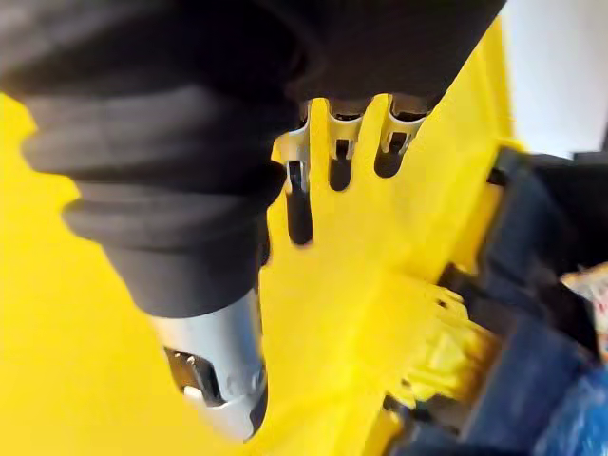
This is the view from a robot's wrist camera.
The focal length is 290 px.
the surface at [119, 264] camera distance - 2.4 in
viewer distance to the surface at [46, 432] - 6.4 in
estimated 3D distance, the surface at [33, 403] to the surface at [87, 376] - 1.1 in
depth at the surface at [342, 237] - 8.7 in
the surface at [119, 264] distance from the surface at [342, 237] - 6.9 in
